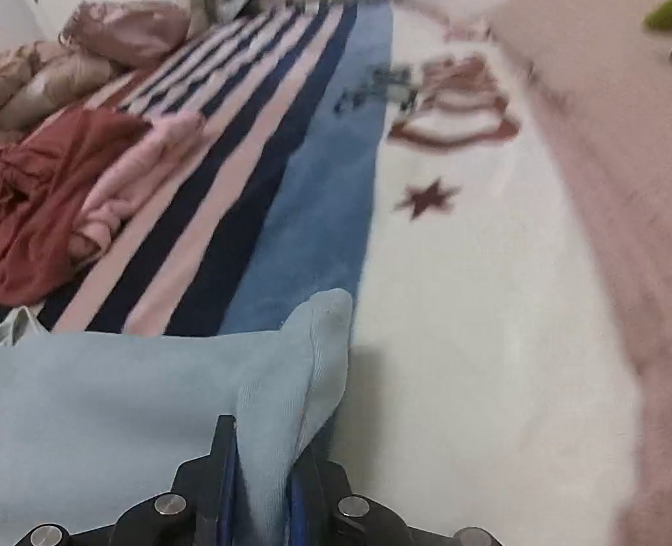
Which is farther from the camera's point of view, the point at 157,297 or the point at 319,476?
the point at 157,297

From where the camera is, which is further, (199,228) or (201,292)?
(199,228)

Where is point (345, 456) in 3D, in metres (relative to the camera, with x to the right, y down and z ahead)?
(0.005, 0.066, 0.136)

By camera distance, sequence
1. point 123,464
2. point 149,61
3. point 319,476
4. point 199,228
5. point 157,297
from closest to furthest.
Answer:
1. point 319,476
2. point 123,464
3. point 157,297
4. point 199,228
5. point 149,61

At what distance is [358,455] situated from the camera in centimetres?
13.5

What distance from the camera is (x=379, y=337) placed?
6.71 inches

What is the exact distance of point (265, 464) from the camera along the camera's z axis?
95mm

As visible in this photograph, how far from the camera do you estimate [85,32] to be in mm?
655

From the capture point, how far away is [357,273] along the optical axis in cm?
20.1

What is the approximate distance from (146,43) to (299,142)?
0.716m

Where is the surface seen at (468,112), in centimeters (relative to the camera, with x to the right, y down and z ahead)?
(11.3, -13.2, 29.9)

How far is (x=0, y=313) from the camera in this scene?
238 mm

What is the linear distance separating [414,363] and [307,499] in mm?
90

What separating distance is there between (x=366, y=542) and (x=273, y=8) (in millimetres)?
1770

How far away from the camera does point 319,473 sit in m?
0.089

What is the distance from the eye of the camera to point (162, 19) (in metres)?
0.739

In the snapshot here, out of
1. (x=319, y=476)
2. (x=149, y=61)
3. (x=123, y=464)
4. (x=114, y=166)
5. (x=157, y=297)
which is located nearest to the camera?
(x=319, y=476)

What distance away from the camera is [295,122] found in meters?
0.348

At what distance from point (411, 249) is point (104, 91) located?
2.735ft

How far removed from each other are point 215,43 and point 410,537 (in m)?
0.937

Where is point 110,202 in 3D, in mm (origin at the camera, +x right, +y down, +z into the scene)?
(-173, -61, 276)

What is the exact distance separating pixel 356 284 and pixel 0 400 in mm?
200

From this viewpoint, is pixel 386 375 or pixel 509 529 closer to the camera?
pixel 509 529
